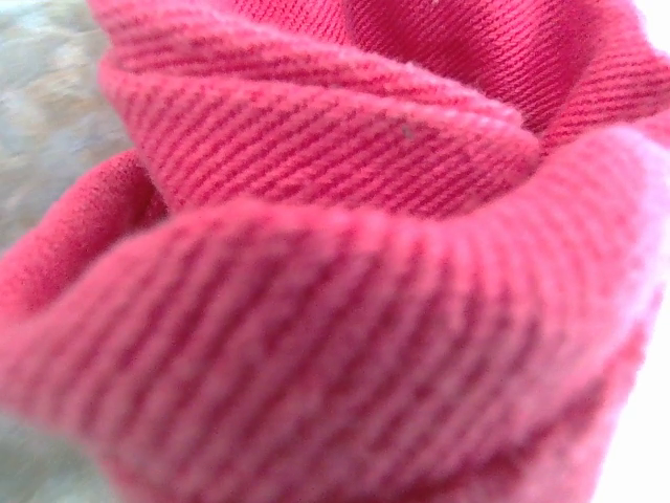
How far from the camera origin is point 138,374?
1.75 inches

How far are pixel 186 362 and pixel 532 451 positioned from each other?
43mm

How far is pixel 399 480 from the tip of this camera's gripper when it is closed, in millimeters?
47

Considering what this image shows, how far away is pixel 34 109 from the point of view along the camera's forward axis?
0.243 ft

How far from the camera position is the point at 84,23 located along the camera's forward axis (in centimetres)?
7.9

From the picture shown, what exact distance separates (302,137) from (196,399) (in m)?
0.035

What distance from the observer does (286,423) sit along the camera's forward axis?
47 mm

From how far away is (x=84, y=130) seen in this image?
3.17 inches

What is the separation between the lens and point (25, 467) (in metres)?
0.076

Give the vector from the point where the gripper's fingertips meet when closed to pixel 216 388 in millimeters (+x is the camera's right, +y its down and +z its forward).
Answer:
(-15, -18, -50)

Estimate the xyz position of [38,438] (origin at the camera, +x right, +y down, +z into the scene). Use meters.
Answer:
(-0.056, 0.035, 0.077)

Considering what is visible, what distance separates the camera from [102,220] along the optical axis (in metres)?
0.073

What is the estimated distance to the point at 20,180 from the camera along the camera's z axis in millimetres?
73

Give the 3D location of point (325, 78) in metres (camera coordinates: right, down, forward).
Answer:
(-0.001, -0.024, 0.055)

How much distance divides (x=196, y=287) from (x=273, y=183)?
0.019 m

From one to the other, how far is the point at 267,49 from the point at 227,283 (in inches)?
1.26

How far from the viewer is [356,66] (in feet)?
0.180

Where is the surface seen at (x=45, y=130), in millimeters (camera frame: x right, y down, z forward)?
(-54, -23, 76)

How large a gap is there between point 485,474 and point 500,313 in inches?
0.86
